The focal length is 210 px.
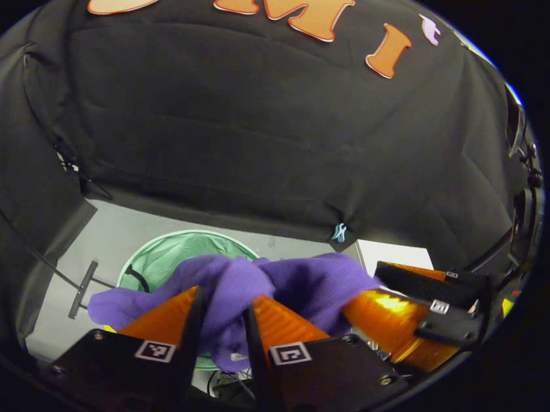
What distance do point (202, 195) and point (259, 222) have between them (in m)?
0.30

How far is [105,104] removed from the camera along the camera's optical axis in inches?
16.21

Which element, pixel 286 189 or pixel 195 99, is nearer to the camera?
pixel 195 99

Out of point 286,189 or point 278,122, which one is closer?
point 278,122

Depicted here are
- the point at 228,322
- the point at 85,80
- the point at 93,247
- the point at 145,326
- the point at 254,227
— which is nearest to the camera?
the point at 145,326

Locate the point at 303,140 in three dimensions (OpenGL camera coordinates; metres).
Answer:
(0.102, 0.242, -0.663)

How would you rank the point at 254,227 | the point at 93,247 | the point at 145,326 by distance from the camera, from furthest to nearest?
the point at 254,227 > the point at 93,247 > the point at 145,326

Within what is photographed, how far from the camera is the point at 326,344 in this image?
0.231ft

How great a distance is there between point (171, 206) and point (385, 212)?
0.94m

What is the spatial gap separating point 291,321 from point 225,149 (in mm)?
631

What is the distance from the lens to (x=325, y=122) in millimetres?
619

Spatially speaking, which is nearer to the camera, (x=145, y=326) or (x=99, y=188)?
(x=145, y=326)

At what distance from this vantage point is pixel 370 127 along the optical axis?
63.5cm

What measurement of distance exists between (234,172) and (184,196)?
0.780 feet

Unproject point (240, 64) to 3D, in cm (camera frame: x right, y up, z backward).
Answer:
(-6.6, 42.8, -43.4)

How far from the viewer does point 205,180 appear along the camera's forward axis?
72.5cm

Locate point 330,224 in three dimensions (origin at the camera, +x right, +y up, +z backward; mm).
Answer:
(267, -98, -963)

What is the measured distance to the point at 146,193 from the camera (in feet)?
2.39

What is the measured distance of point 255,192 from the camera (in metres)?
0.81

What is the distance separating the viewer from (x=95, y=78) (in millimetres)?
333

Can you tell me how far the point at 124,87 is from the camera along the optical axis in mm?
393

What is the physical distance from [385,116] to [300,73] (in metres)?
0.34

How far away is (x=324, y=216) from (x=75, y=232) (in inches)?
43.20
